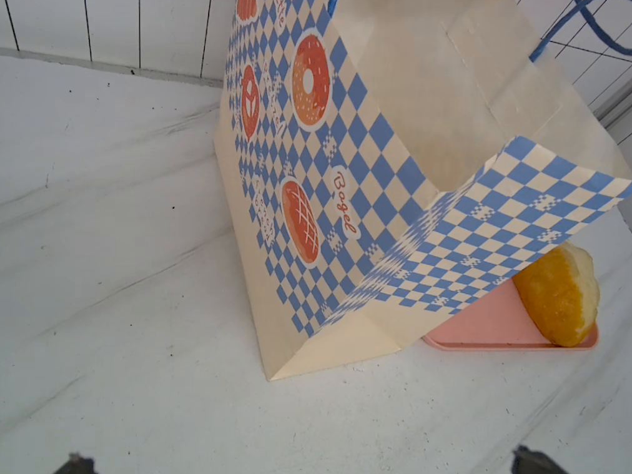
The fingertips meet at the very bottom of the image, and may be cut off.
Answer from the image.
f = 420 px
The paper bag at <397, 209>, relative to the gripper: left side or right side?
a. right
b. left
a. right

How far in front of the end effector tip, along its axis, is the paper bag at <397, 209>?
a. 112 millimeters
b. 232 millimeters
a. 112 millimeters

